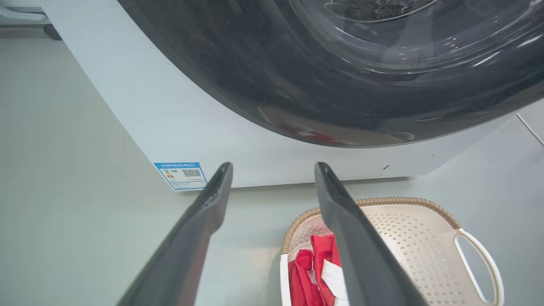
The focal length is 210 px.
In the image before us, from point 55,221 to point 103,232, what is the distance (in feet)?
0.29

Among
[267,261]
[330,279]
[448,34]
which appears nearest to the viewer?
[448,34]

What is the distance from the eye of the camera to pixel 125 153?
1.430 feet

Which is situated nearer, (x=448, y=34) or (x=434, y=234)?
(x=448, y=34)

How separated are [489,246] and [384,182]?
328 millimetres

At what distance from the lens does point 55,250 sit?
333 mm

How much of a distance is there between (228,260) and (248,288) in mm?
59

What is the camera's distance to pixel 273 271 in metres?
0.38

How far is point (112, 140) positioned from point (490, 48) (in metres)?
0.62

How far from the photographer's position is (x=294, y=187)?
48.2cm

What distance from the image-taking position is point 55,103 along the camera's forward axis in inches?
17.97

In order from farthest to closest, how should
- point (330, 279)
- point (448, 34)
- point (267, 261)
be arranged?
point (267, 261) → point (330, 279) → point (448, 34)

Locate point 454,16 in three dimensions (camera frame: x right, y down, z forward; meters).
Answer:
(0.182, -0.146, 0.195)

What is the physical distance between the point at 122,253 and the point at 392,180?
63.5 centimetres

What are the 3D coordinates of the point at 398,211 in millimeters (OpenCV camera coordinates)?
(214, 84, 350)

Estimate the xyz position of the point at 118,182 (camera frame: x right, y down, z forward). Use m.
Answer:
(-0.307, 0.040, 0.408)

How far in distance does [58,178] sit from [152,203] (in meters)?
0.19

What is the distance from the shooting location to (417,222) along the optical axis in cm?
33.9

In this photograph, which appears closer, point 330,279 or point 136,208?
point 330,279

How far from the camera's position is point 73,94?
0.48 m

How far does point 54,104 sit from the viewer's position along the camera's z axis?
45.5 cm

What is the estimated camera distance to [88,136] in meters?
0.43
